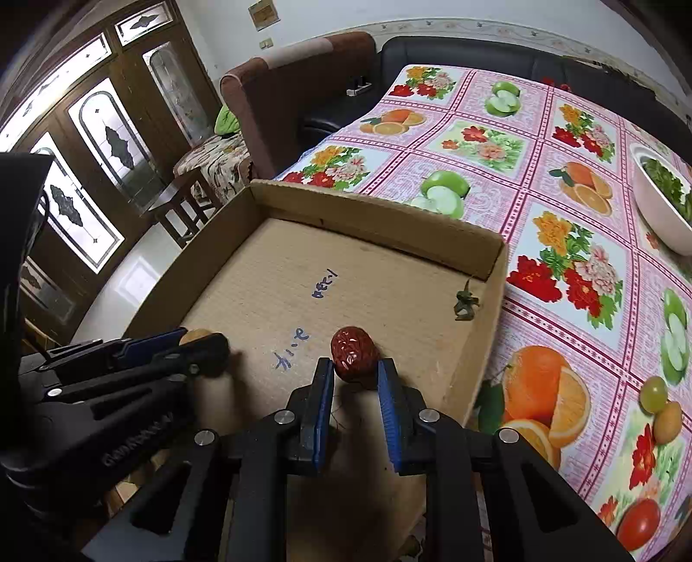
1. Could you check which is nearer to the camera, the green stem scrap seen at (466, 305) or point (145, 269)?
green stem scrap seen at (466, 305)
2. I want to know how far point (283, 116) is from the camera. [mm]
998
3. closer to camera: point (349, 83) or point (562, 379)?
point (562, 379)
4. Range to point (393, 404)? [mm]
84
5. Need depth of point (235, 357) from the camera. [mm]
154
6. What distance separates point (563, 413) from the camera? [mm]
101
